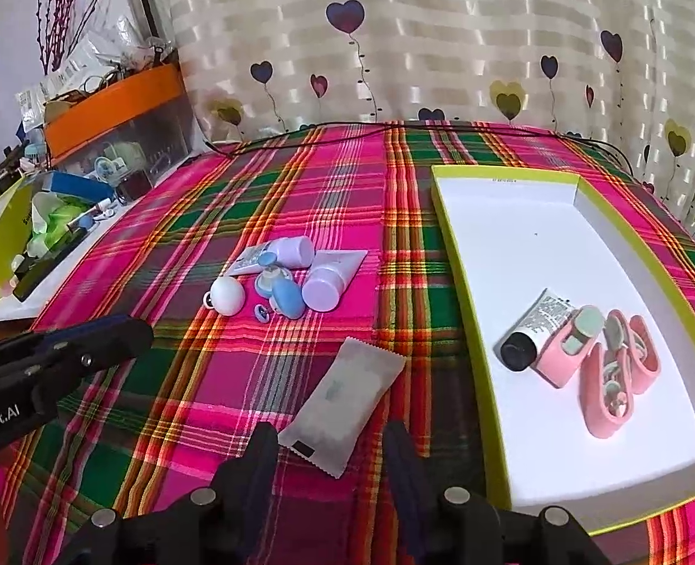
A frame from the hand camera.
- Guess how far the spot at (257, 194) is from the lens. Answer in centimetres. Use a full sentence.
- The estimated depth of the spot at (257, 194) from the camera is 37.4cm.
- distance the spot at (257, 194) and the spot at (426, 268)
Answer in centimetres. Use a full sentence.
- Measured in 3D, the distance from the spot at (257, 194) to the spot at (426, 268) is 23.1cm.
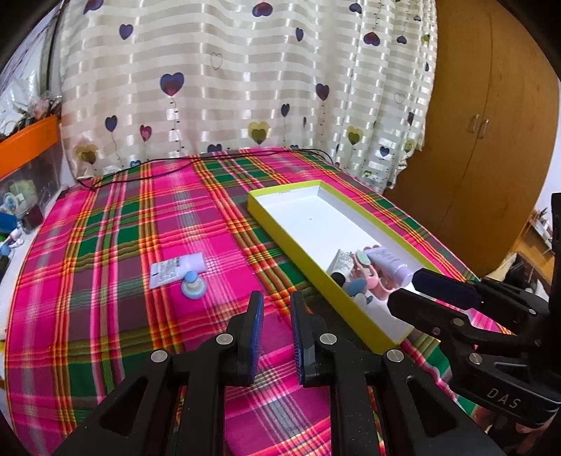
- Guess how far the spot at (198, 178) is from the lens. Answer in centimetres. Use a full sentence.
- The estimated depth of the spot at (198, 178) from the camera is 41.9cm.
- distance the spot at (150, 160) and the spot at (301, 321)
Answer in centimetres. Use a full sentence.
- Measured in 3D, the distance from the spot at (150, 160) to the spot at (301, 321) is 55.2cm.
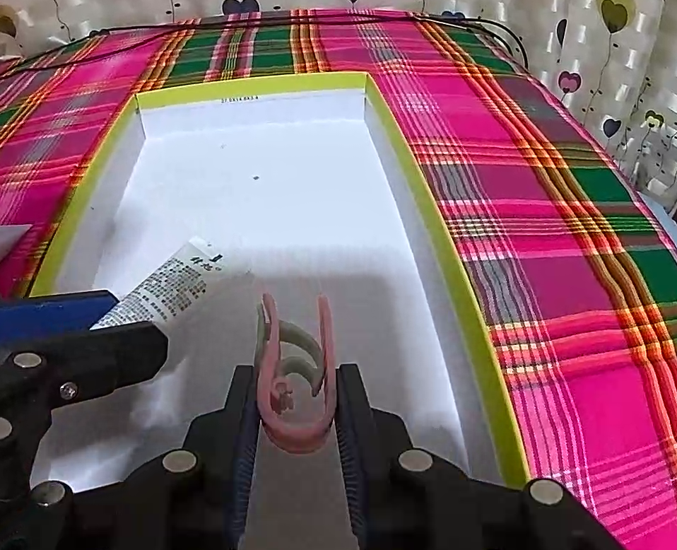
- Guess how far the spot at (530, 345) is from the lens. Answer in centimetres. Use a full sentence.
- The estimated depth of the spot at (530, 345) from the camera is 16.1cm.
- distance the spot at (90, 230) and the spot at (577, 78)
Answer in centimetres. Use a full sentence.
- Measured in 3D, the distance from the spot at (90, 230) to the spot at (577, 78) is 70.5cm.
